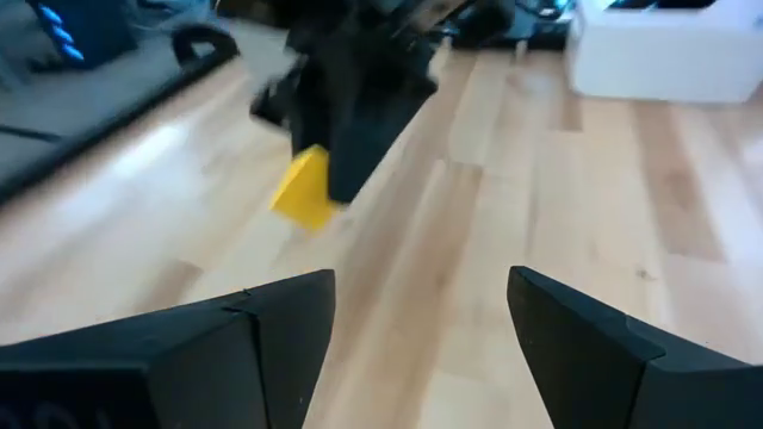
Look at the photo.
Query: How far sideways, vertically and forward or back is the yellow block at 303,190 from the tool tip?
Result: Left: 2.1 inches, up: 0.0 inches, forward: 3.8 inches
